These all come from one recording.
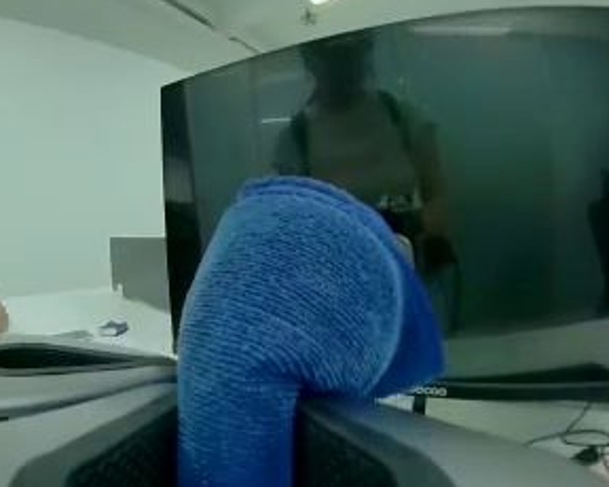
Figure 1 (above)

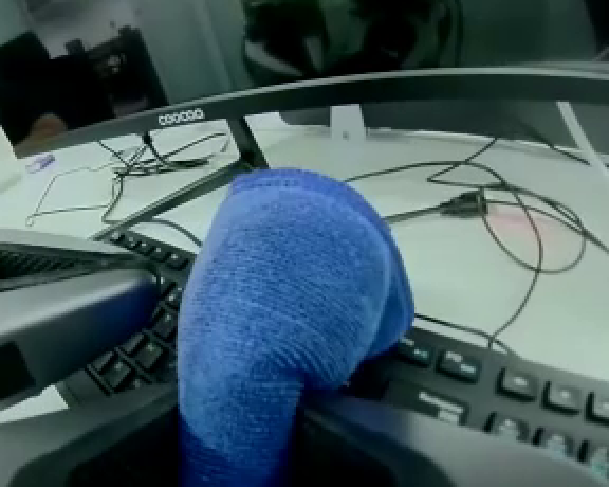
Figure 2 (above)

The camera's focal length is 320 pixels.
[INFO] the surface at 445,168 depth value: 29.5 centimeters
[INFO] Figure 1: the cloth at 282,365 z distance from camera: 8.1 centimeters
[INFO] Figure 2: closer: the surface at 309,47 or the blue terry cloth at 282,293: The blue terry cloth at 282,293
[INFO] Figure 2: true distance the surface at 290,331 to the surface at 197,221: 22.7 centimeters
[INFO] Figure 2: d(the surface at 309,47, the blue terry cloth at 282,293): 17.1 centimeters
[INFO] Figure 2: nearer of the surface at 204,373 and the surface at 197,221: The surface at 204,373
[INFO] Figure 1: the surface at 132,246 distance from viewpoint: 107.7 centimeters
